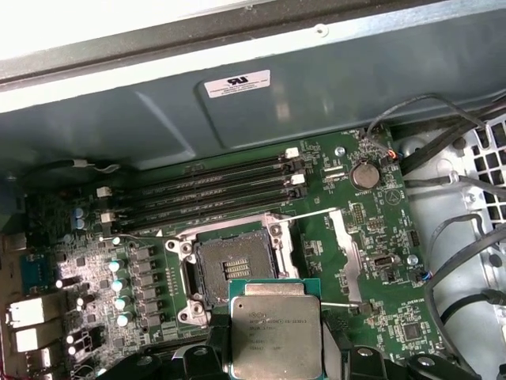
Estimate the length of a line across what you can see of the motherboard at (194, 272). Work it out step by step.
Real span ≈ 30.1 cm
Edges: (19, 299), (418, 238)
Span in the image = √((418 − 19)² + (299 − 238)²) = 404 px
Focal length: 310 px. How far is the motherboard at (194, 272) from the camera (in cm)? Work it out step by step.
Distance = focal length × real span / span in the image = 310 × 30.1 / 404 = 23.1 cm
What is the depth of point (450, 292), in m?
0.245
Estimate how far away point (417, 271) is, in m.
0.232
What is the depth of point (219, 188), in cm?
25.0
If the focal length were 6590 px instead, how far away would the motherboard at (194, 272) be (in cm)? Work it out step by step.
Distance = focal length × real span / span in the image = 6590 × 30.1 / 404 = 491.0 cm
